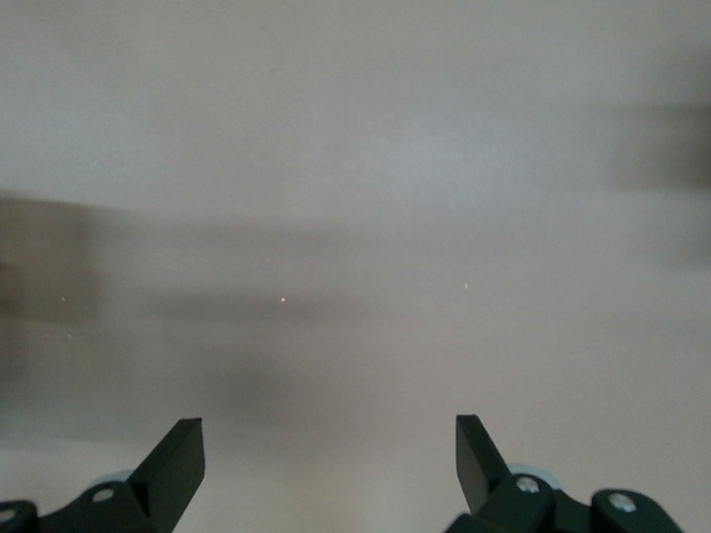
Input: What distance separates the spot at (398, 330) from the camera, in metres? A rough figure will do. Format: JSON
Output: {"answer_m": 0.59}
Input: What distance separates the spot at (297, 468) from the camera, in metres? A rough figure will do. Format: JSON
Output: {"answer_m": 0.63}
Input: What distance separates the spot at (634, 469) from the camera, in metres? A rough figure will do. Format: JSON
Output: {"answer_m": 0.61}
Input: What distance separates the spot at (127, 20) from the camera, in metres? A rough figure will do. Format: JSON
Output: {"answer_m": 0.53}
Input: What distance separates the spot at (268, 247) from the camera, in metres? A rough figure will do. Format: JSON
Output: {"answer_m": 0.58}
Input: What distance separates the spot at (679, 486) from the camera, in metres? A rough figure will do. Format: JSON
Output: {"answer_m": 0.61}
